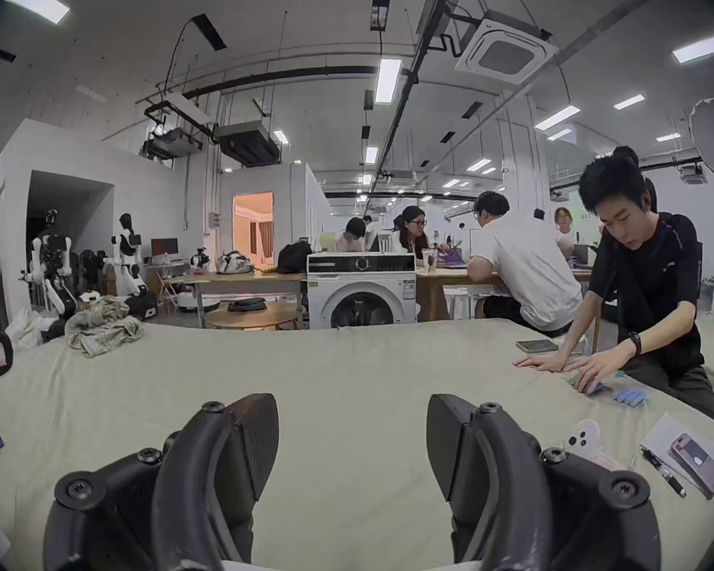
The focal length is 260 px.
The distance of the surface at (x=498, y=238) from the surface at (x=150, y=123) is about 22ft.
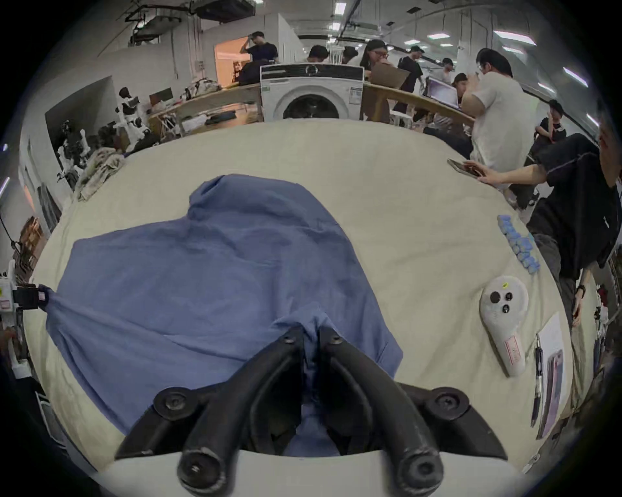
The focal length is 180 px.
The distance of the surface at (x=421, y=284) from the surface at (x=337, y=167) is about 1ft.
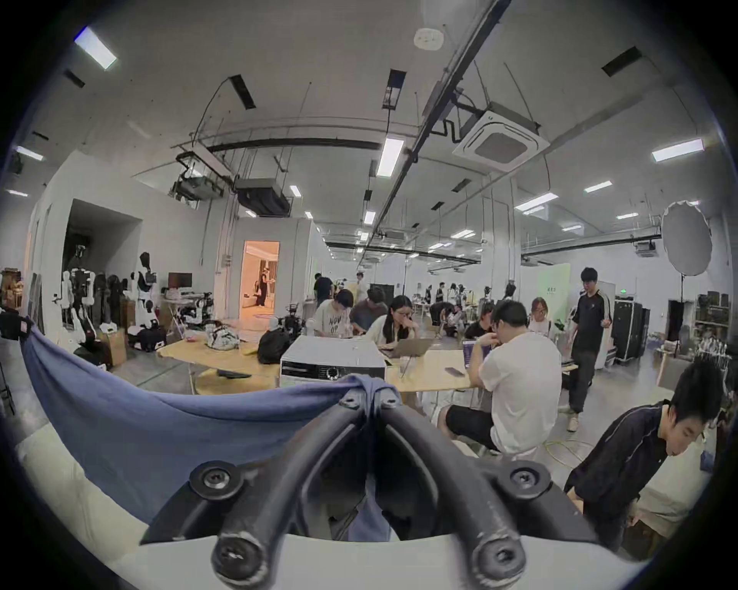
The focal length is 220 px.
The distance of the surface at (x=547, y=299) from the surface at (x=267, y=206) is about 23ft.
